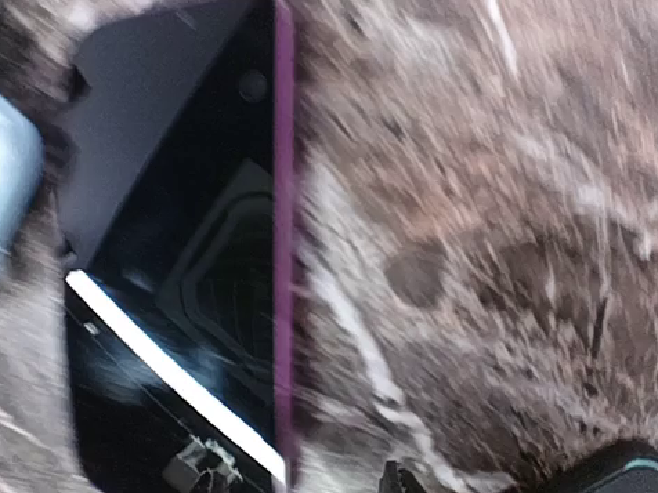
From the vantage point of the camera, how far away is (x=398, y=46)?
11.3cm

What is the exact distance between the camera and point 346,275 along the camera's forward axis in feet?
0.380

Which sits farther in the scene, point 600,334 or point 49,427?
point 49,427

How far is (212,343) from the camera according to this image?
11.3cm

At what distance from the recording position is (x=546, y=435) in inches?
4.21

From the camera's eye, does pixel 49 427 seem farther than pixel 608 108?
Yes

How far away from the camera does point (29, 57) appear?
0.442 ft

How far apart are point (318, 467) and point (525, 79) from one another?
0.114 m

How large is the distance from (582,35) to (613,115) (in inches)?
0.89

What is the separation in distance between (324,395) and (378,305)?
0.089ft

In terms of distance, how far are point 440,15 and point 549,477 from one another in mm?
124

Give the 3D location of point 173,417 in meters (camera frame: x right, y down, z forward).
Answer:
(-0.041, 0.046, 0.116)

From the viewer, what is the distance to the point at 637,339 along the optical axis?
4.04 inches

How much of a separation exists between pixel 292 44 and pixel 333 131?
0.026 m

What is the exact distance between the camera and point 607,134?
0.341 ft

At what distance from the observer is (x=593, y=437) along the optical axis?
0.104 meters

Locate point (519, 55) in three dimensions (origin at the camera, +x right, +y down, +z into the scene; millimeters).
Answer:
(49, -48, 108)

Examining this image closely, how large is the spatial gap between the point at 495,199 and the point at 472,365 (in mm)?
41

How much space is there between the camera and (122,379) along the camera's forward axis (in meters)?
0.119

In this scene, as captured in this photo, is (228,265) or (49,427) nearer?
(228,265)

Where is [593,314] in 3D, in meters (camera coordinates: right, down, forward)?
(0.066, 0.017, 0.105)
